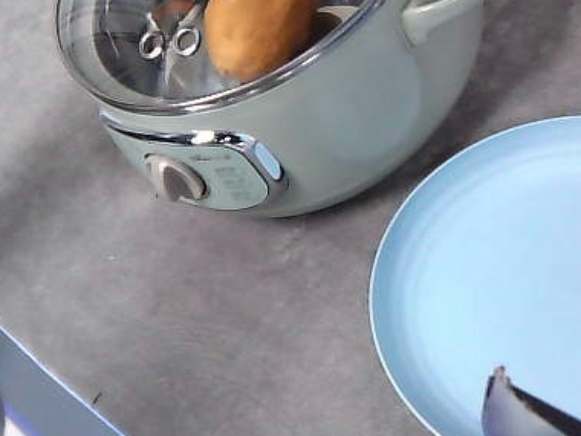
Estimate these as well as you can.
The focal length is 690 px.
The distance separating the plate located at (571, 280) and the steamer located at (326, 110) is roughly 16cm.
The distance from the camera to pixel (526, 169) comes out to 41cm.
By my estimate, the plate located at (571, 280) is 37cm from the camera.
Of the two, the brown potato located at (265, 8) and the steamer located at (326, 110), the farther is the brown potato.
From the viewpoint of this photo, pixel (288, 211) is 43cm away.
The segment joining pixel (288, 211) and pixel (9, 218) has a length of 28cm.
The picture puts pixel (9, 218) at a depth of 57cm.
